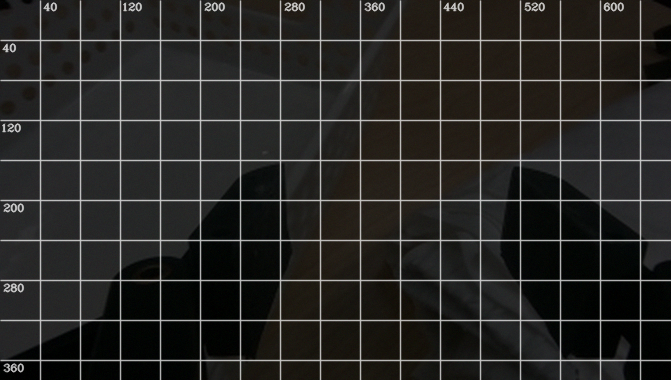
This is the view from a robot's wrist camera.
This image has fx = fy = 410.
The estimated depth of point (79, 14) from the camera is 27.3 cm.
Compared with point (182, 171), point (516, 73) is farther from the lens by 8.5 cm.
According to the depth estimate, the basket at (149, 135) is 26.8 cm from the camera.
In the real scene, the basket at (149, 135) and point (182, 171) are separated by 4.1 cm, point to point.
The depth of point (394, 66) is 33.2 cm.
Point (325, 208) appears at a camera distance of 22.9 cm.
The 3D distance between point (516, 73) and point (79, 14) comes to 32.7 cm.
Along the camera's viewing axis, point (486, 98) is 31.1 cm out.
